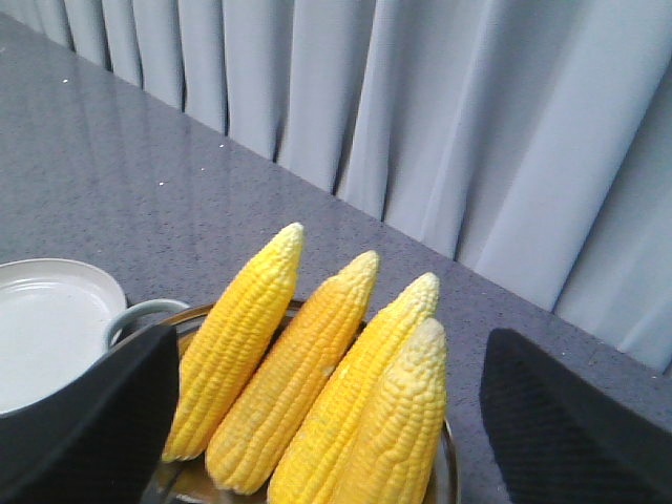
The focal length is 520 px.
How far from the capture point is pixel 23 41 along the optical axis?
1173mm

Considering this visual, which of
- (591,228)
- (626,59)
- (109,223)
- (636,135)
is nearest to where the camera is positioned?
(626,59)

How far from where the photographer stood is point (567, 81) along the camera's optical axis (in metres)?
0.494

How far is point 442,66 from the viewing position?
0.587 metres

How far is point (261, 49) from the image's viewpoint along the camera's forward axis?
75.2cm

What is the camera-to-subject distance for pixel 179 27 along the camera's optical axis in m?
0.877

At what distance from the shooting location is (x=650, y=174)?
49.0 centimetres

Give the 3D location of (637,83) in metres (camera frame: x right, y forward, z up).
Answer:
(0.256, 0.446, 0.130)

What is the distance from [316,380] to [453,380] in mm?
227

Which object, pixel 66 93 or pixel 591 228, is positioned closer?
pixel 591 228

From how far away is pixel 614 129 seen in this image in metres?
0.474

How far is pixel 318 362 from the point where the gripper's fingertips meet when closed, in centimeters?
22.3

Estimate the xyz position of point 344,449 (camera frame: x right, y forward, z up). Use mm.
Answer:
(6, 315, -128)

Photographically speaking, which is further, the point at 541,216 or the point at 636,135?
the point at 541,216

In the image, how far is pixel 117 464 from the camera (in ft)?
0.282

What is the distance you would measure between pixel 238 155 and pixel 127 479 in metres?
0.782

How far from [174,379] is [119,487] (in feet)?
0.088

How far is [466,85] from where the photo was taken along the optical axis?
547 millimetres

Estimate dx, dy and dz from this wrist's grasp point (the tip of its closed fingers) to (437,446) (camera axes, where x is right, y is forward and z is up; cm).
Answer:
(5.4, 15.8, -8.2)

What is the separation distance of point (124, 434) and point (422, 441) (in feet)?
0.682

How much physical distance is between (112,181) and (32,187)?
102 millimetres

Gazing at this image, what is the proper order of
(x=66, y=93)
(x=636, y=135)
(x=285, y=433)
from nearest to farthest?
1. (x=285, y=433)
2. (x=636, y=135)
3. (x=66, y=93)

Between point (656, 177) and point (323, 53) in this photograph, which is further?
point (323, 53)

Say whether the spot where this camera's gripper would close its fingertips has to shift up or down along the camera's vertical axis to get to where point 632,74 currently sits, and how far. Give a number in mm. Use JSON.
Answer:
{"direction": "up", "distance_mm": 168}

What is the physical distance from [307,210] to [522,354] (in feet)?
2.101

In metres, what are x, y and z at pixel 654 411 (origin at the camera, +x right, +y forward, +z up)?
(0.309, 0.509, -0.170)

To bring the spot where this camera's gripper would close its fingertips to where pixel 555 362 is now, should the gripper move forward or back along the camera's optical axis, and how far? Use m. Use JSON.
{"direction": "back", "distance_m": 0.020}
